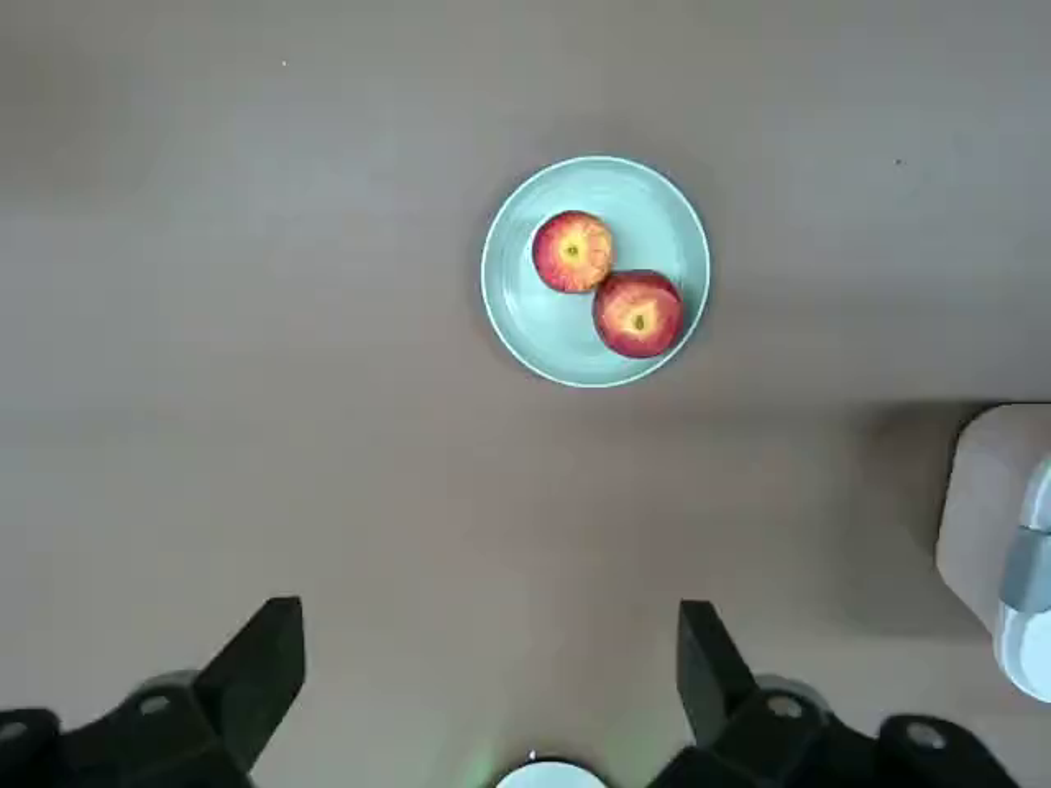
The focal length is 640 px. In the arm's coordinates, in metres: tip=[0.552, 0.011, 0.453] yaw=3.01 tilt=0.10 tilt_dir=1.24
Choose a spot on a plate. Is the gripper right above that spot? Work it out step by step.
Plate: pixel (521, 337)
Where the gripper would land: (537, 349)
Error right in the image ~ -0.015 m
Error up in the image ~ 0.011 m
Image right, in the arm's axes = (cos(yaw), sin(yaw)) = (cos(3.01), sin(3.01)) = (-0.991, 0.131)
Image up, in the arm's axes = (-sin(yaw), cos(yaw)) = (-0.131, -0.991)
Move = error right * image right + error up * image up = -0.015 * (-0.991, 0.131) + 0.011 * (-0.131, -0.991) = (0.013, -0.013) m
Target = tip + move = (0.552, 0.011) + (0.013, -0.013) = (0.565, -0.002) m
Distance to move = sqrt(0.013**2 + (-0.013)**2) = 0.018 m
Lined up (within 0.02 m)? 0.018 < 0.02, so yes
